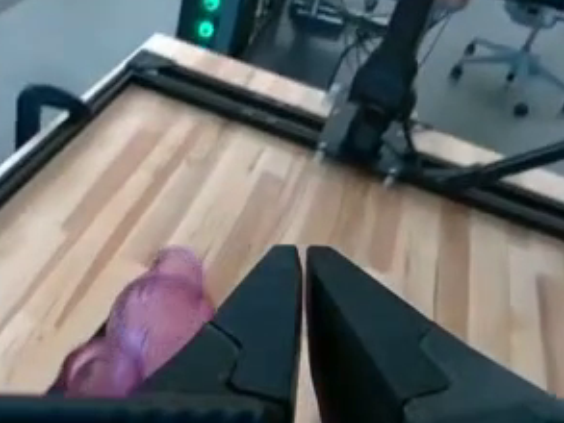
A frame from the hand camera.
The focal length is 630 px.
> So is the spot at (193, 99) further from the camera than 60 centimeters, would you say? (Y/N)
Y.
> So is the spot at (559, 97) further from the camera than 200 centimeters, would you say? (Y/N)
Y.
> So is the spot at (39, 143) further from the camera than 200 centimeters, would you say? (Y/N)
N.
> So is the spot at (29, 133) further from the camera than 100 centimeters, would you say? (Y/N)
N.
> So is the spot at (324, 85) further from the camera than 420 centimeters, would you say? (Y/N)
N.
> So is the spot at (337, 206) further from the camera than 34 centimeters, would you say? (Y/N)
Y.
